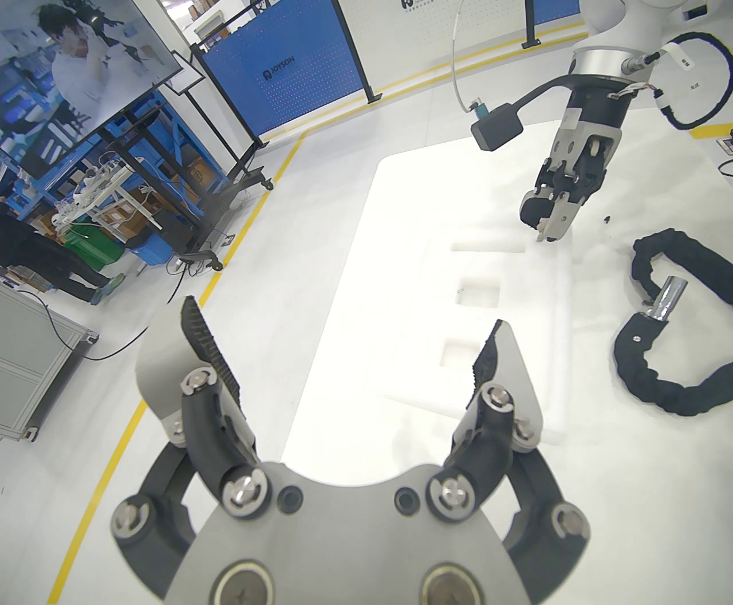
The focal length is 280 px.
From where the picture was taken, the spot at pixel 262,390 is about 1.23 m away.
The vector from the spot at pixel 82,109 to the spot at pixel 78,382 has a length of 1.90 m.
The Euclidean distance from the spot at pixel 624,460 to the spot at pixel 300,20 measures 3.49 m.
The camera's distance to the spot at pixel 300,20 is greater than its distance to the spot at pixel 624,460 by 2.06 m.
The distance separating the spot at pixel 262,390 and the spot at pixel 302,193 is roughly 1.61 m.
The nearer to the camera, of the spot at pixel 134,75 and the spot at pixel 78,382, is the spot at pixel 134,75.
